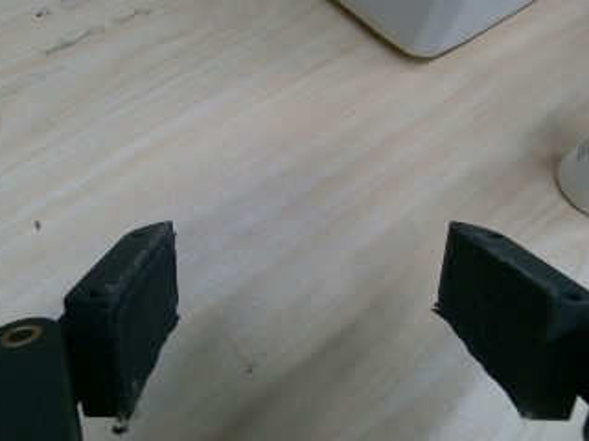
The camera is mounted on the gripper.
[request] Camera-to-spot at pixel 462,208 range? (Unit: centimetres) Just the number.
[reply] 14.9
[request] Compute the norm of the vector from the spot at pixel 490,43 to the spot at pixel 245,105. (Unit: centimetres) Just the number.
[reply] 12.2
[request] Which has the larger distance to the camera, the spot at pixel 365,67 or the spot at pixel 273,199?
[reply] spot at pixel 365,67
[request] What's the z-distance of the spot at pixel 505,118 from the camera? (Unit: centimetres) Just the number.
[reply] 17.1
